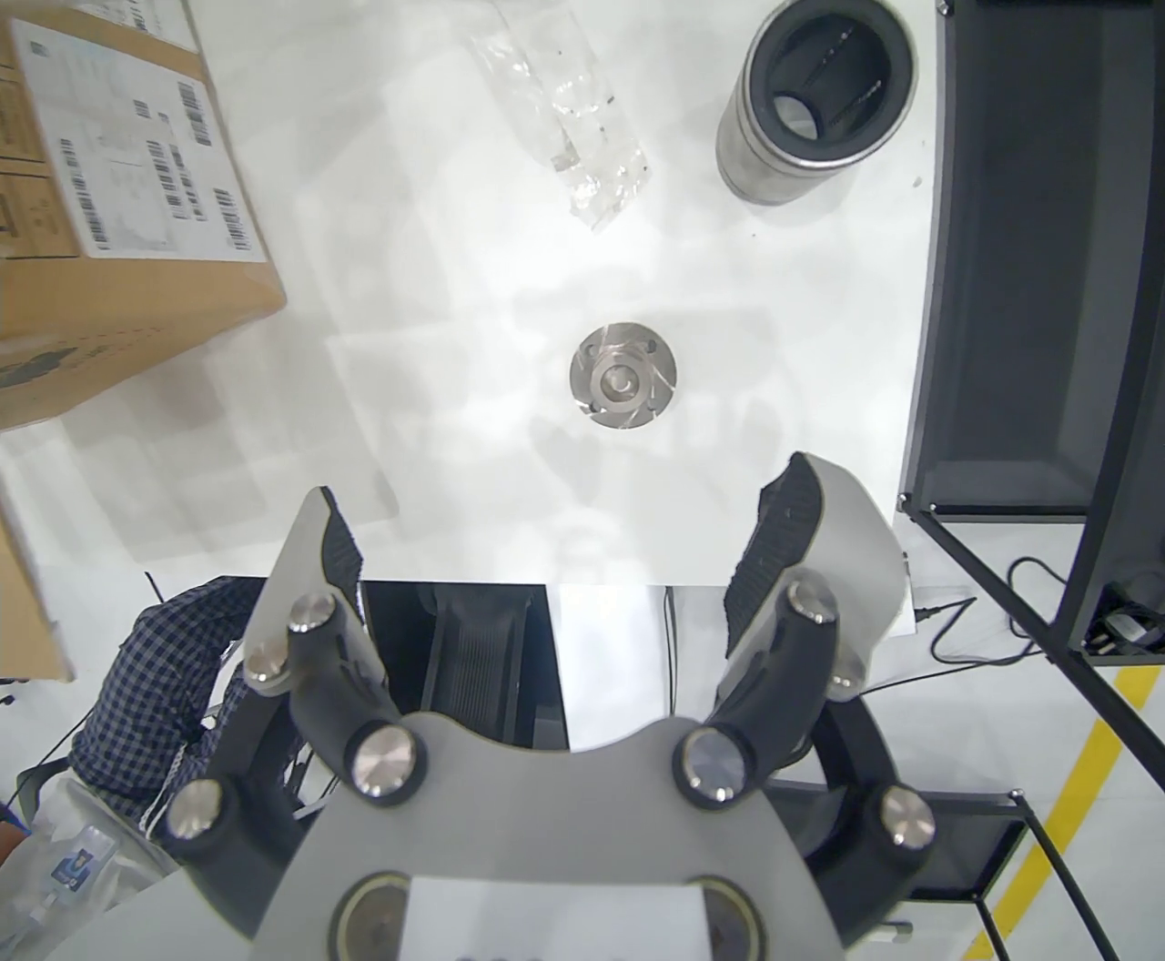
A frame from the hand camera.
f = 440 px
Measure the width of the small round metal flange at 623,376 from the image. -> ~0.058 m.
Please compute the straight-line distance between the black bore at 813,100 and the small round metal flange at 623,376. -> ~0.144 m.
